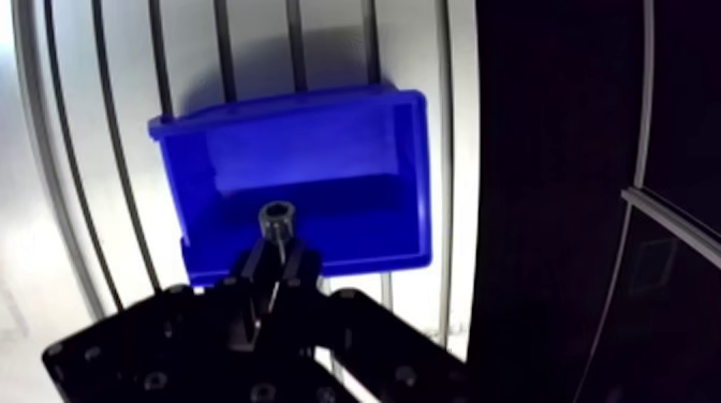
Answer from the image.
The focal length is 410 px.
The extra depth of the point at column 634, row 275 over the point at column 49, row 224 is 48 in.
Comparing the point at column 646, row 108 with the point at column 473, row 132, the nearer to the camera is the point at column 473, row 132.
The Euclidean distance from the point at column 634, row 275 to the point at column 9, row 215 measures 78 in.
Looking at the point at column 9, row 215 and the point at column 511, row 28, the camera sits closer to the point at column 9, row 215.
